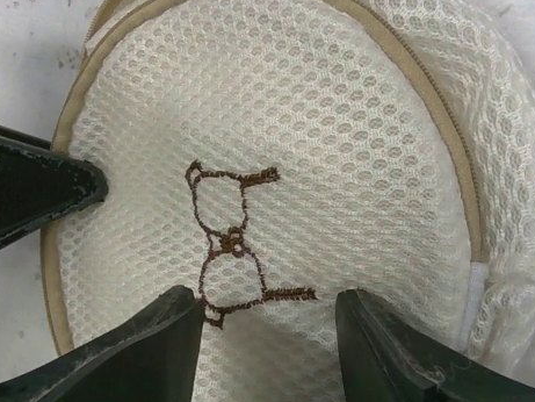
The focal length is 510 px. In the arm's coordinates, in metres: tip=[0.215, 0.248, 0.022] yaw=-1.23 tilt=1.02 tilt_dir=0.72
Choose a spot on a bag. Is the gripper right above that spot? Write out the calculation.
Bag: at (304, 119)
Where the gripper would land: (278, 297)
Offset right in the picture ≈ 0.013 m
Offset up in the picture ≈ 0.052 m
Picture right, in the arm's axes = (cos(yaw), sin(yaw)) = (cos(-1.23), sin(-1.23)) = (0.334, -0.942)
Picture up, in the arm's axes = (-sin(yaw), cos(yaw)) = (0.942, 0.334)
Move = offset right × picture right + offset up × picture up = 0.013 × (0.334, -0.942) + 0.052 × (0.942, 0.334) = (0.053, 0.005) m
Goal = tip + move = (0.215, 0.248) + (0.053, 0.005) = (0.268, 0.253) m
Length of the move = √(0.053² + 0.005²) = 0.053 m
Lined up (within 0.02 m)? 0.053 ≥ 0.02, so no
